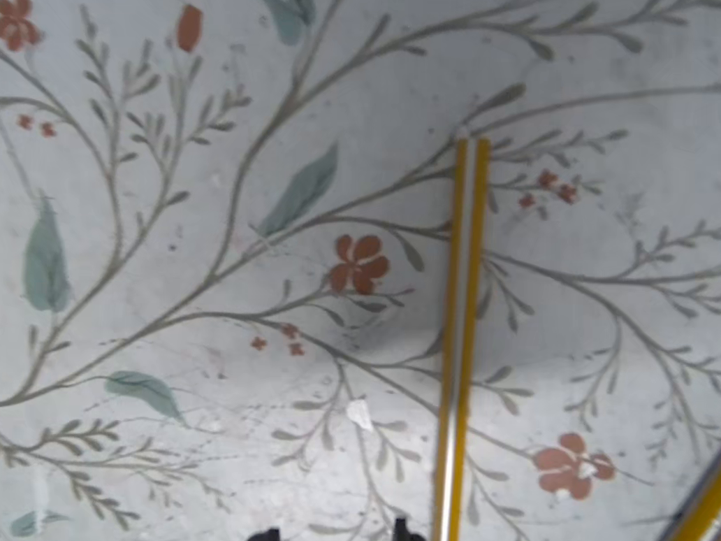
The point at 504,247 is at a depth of 0.116 m.
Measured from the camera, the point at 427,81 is 0.112 m away.
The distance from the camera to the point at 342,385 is 0.128 m.
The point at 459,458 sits 0.127 m from the camera.
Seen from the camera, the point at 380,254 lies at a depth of 0.120 m.
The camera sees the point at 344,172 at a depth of 0.118 m.
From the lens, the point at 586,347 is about 0.118 m away.
